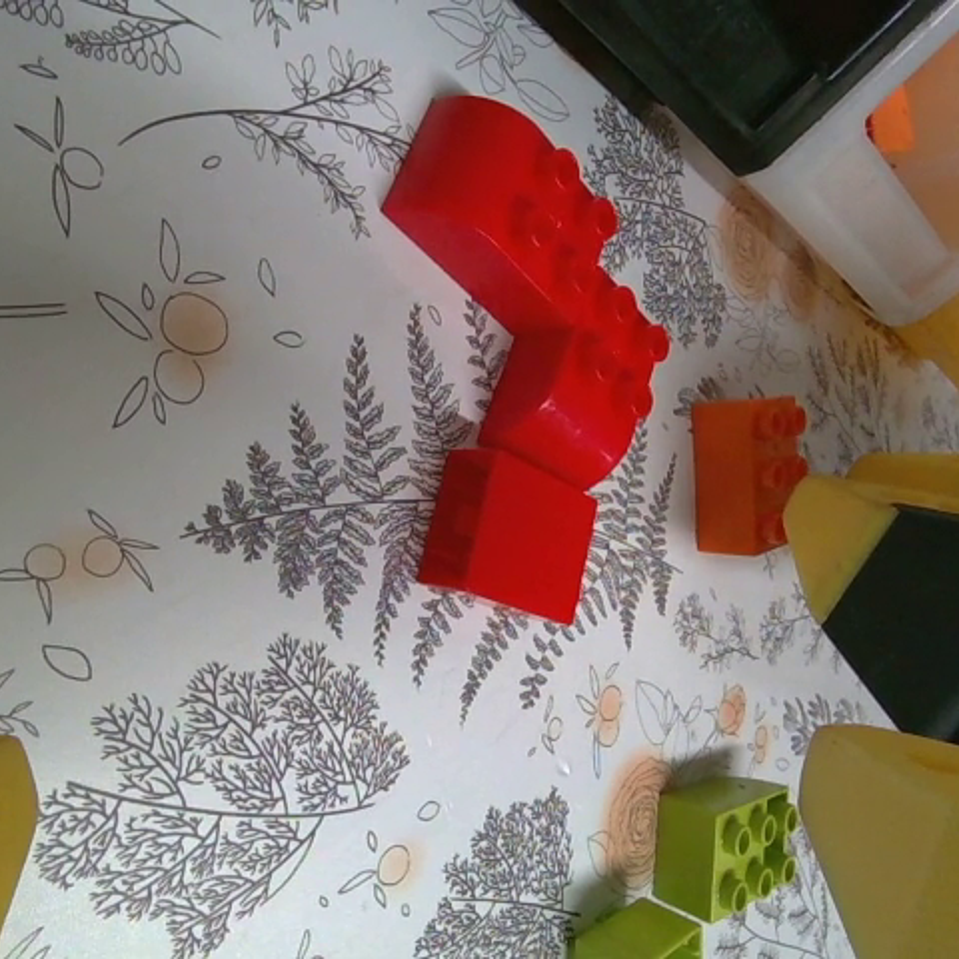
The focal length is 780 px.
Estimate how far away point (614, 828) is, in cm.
22.3
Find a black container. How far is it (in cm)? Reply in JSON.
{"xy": [748, 70], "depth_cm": 18.7}
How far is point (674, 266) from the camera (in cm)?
23.9
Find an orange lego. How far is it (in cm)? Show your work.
Position in the image: (748, 468)
Opposite edges: (748, 401), (754, 555)
Size in the image = √((754 - 748)² + (555 - 401)²) = 154 px
Actual size ≈ 4.7 cm
Distance from the camera = focal length × actual size / size in the image = 780 × 4.7 / 154 = 23.8 cm
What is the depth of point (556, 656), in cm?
20.5
